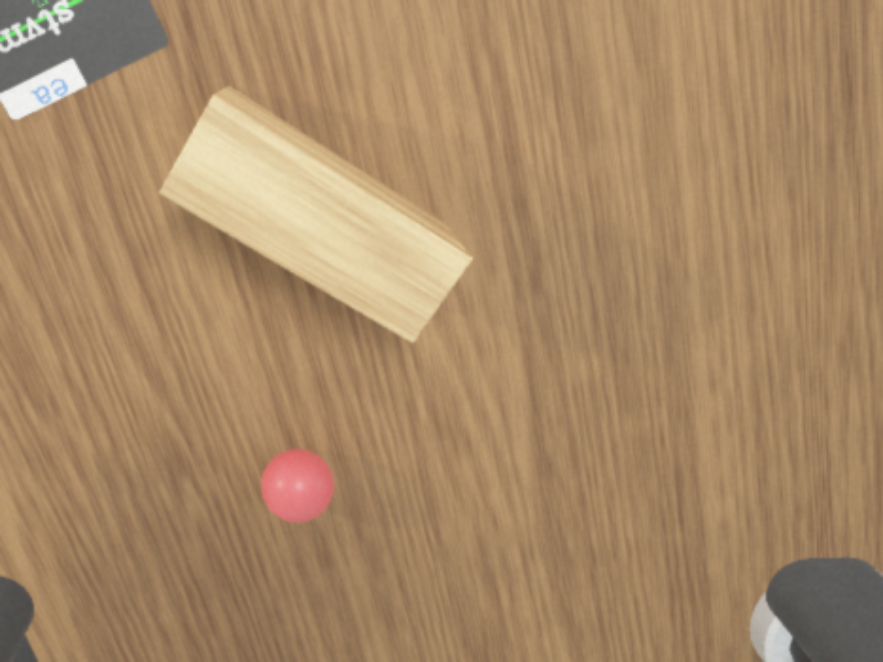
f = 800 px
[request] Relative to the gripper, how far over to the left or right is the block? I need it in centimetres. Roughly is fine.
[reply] Approximately 1 centimetre left.
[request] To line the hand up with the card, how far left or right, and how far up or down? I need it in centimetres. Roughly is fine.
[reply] Needs 13 centimetres left and 7 centimetres up to point at the card.
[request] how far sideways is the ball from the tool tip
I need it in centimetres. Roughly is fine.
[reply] Estimate: 2 centimetres left.
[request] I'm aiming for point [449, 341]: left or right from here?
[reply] The answer is right.
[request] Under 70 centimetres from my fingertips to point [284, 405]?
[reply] yep
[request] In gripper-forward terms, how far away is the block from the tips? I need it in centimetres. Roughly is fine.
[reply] Roughly 25 centimetres.
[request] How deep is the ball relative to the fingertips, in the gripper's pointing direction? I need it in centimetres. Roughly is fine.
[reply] Roughly 28 centimetres.
